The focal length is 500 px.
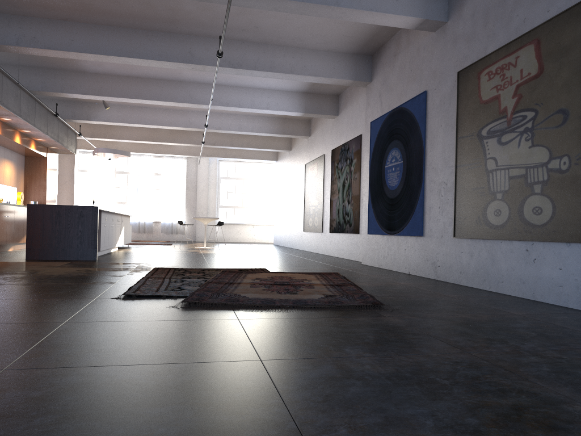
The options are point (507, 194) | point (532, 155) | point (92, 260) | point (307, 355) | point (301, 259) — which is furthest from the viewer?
point (301, 259)

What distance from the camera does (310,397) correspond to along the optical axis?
6.18 ft

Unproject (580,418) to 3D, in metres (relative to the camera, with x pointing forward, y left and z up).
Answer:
(1.74, -0.93, -0.66)

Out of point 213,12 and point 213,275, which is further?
point 213,12

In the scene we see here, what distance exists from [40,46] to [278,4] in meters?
4.40

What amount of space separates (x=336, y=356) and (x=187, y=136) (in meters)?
15.8

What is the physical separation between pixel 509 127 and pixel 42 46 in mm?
7326

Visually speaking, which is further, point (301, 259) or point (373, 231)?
point (301, 259)

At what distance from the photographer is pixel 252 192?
2358cm

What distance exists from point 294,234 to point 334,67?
8472 mm

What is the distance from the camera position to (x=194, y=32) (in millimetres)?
8594

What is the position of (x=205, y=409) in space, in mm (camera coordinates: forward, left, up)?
(1738, 367, -622)

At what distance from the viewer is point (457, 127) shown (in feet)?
21.0

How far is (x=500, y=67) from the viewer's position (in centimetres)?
553

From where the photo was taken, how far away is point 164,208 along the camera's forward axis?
73.0ft

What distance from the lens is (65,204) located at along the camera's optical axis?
61.6 ft

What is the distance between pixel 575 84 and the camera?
4.45 m

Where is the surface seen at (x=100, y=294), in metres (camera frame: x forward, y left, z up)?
(4.55, 1.91, -0.59)

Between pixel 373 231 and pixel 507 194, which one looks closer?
pixel 507 194

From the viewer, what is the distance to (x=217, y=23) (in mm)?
8214

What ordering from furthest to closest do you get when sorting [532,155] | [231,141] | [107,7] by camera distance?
[231,141] > [107,7] > [532,155]

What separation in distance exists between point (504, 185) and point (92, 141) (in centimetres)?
1742

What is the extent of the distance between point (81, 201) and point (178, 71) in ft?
43.2
